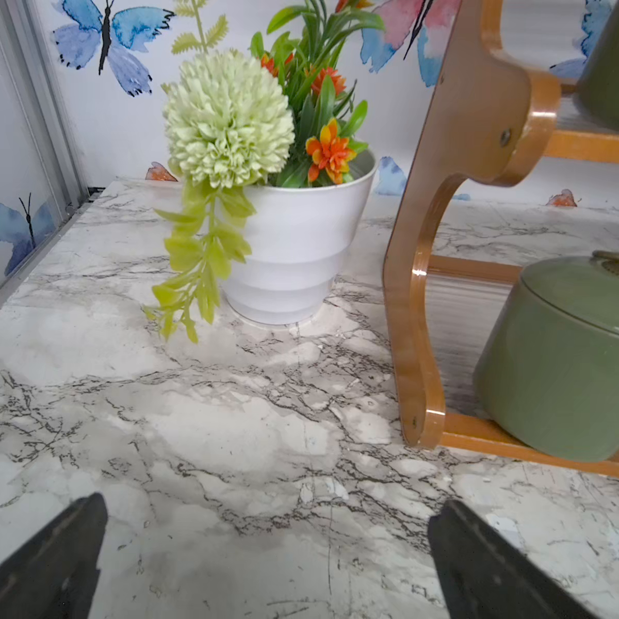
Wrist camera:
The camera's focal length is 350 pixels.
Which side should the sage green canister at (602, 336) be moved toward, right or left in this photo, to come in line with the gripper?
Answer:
left
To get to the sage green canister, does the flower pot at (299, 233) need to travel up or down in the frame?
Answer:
down
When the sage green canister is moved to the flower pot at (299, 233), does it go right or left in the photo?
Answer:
left
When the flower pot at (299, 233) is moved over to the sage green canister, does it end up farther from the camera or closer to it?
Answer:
closer
